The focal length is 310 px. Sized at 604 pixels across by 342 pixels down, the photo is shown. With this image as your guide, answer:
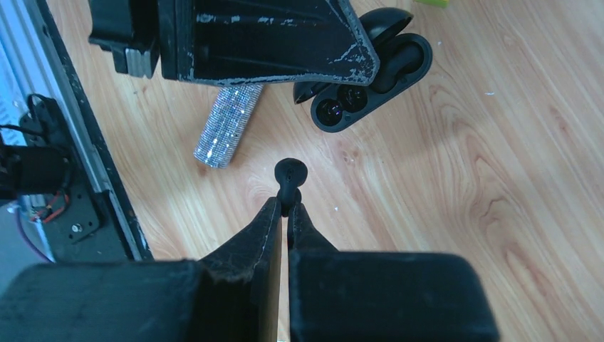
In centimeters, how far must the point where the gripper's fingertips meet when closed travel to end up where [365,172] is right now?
17.0

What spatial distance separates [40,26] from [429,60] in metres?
0.544

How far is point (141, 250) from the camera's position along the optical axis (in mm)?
394

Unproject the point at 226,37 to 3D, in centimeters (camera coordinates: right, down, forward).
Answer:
(-2.6, -4.7, 10.8)

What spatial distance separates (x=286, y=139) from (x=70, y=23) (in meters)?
0.360

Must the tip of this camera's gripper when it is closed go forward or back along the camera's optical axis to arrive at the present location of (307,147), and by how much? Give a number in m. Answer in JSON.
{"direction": "forward", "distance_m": 0.170}

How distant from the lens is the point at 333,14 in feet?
0.364

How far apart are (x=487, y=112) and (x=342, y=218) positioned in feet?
0.540

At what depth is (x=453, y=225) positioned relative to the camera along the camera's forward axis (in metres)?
0.279

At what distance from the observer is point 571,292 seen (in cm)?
25.4

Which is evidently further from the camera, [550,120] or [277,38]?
[550,120]

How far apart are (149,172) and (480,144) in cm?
36.7

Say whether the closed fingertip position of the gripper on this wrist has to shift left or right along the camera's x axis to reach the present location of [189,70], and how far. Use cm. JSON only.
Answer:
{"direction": "left", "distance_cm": 3.0}

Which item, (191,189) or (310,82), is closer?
(310,82)

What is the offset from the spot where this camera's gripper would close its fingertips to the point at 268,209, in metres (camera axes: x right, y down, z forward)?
(-0.007, -0.002, -0.025)

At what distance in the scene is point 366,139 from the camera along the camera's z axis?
302 mm

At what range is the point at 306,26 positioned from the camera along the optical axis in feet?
0.370

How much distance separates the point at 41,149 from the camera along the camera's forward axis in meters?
0.383

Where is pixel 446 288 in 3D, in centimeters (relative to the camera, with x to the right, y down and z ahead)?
(1.5, 1.2, 3.2)

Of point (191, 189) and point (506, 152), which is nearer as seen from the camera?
point (506, 152)

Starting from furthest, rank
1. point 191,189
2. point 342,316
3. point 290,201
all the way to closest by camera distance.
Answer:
point 191,189 → point 290,201 → point 342,316

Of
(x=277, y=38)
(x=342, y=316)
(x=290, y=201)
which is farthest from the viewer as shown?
(x=290, y=201)

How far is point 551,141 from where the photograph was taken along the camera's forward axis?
256 millimetres

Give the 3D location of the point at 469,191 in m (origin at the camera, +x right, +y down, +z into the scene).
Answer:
(0.154, 0.020, 0.275)

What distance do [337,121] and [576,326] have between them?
0.278 meters

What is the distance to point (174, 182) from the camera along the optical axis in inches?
14.54

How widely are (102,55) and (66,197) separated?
0.194m
